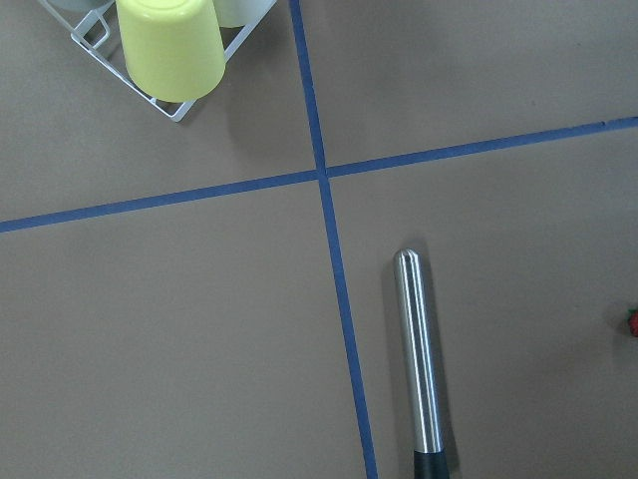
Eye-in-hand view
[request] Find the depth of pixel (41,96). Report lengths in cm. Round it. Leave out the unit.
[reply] 45
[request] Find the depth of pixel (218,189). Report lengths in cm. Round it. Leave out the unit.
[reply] 43
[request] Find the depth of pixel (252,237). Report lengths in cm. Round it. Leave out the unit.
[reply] 43
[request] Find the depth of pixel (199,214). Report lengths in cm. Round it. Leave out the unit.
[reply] 43
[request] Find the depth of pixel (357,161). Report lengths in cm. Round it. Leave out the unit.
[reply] 43
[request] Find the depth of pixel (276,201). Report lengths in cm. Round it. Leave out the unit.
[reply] 43
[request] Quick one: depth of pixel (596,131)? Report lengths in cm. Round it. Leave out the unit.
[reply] 43
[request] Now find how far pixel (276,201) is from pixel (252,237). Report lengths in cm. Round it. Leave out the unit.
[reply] 4
